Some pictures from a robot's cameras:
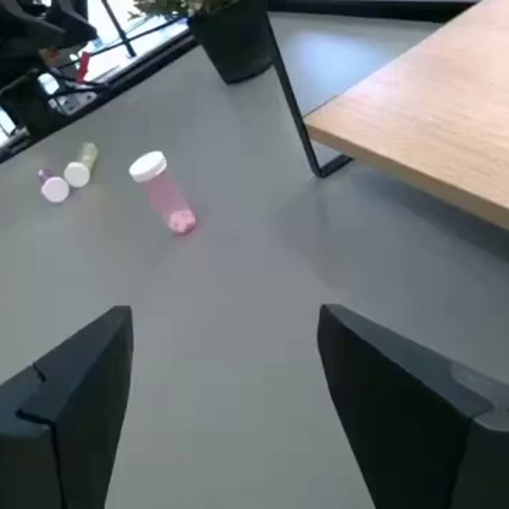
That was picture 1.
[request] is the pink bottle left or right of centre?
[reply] Left
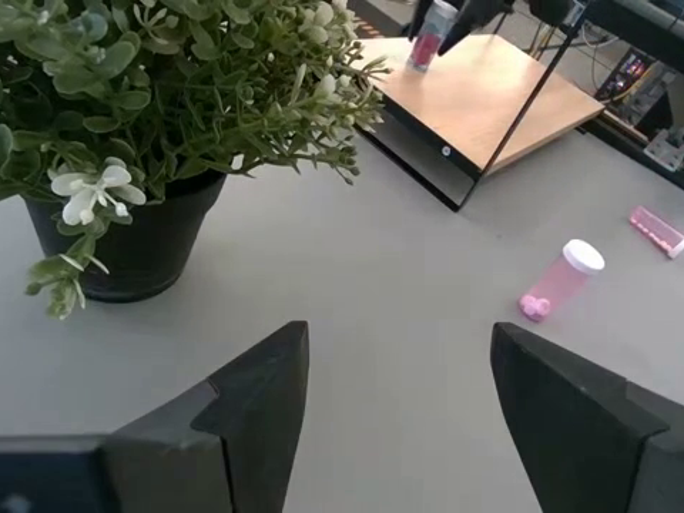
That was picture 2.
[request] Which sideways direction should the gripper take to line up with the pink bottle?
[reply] Right
